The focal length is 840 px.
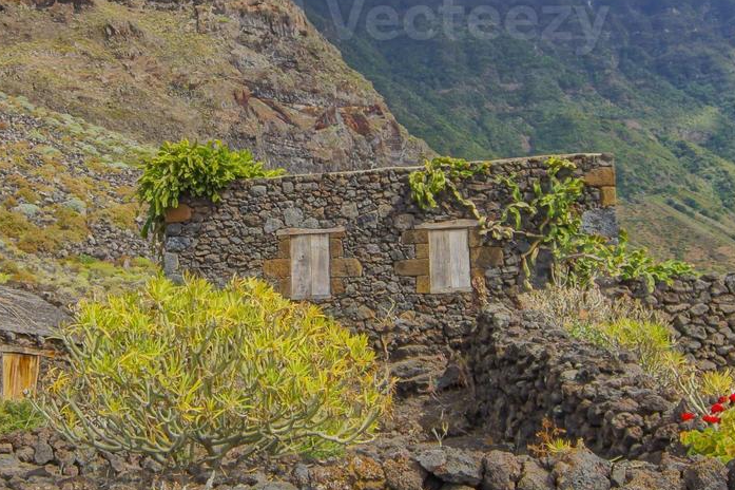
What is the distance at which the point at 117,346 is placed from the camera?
580 cm

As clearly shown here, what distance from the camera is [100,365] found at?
5.63 metres

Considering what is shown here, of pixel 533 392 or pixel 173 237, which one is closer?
pixel 533 392

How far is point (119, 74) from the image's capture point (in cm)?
6388

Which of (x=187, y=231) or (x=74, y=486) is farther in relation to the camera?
(x=187, y=231)

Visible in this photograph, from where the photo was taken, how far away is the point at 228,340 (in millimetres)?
5820

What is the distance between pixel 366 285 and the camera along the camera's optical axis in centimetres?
1366

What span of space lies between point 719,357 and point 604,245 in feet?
7.75

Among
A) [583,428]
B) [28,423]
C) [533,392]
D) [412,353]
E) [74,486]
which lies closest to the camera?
[74,486]

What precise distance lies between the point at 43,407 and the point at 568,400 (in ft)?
14.5

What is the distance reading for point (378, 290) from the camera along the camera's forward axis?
44.7 ft

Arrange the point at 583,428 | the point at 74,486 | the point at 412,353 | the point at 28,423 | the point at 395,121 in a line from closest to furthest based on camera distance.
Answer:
the point at 74,486 < the point at 583,428 < the point at 28,423 < the point at 412,353 < the point at 395,121

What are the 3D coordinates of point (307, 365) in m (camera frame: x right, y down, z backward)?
(-0.43, 0.84, -5.77)

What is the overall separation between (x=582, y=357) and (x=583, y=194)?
5.83m

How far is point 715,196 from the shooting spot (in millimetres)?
71807

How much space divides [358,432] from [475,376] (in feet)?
17.5

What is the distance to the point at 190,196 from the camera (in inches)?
548

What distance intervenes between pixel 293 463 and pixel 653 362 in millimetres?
5031

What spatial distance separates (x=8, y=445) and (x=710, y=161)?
3148 inches

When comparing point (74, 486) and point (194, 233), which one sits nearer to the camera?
point (74, 486)

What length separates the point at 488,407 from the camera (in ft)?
33.5

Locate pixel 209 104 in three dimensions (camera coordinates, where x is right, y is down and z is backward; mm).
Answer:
(-12789, -11243, -66179)

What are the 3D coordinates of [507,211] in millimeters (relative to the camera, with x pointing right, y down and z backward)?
(2140, -508, -13572)
